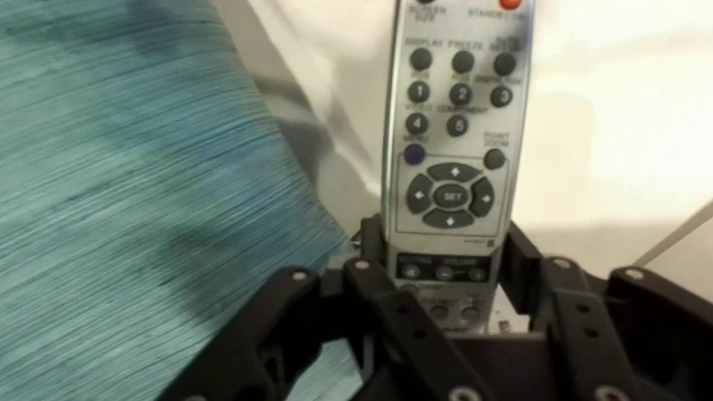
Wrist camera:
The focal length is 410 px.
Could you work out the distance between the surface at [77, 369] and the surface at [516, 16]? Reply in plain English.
Straight-line distance, the surface at [77, 369] to the surface at [516, 16]: 0.223 meters.
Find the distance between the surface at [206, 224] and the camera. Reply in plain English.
From the viewpoint of this photo, the surface at [206, 224] is 0.200 meters away.
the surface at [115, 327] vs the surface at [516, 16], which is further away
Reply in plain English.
Between the surface at [115, 327] and the surface at [516, 16], the object deeper in the scene is the surface at [115, 327].
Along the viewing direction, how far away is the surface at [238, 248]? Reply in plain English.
The scene depth at the surface at [238, 248] is 0.206 meters.
